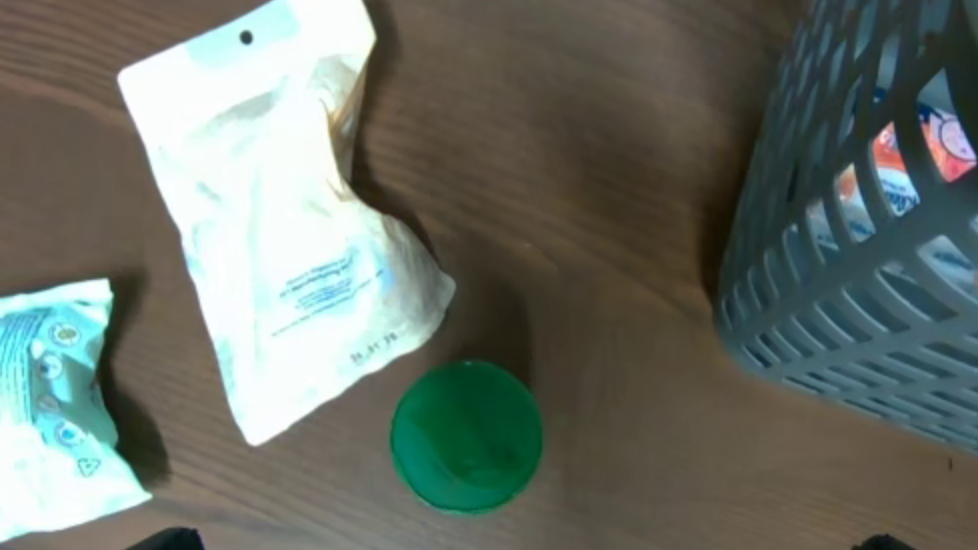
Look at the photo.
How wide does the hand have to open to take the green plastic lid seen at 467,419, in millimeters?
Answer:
62 millimeters
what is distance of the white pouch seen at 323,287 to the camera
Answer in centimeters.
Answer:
32.9 centimeters
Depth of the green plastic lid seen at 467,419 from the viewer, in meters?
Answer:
0.277 meters
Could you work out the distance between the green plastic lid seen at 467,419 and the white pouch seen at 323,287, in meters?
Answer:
0.111 meters
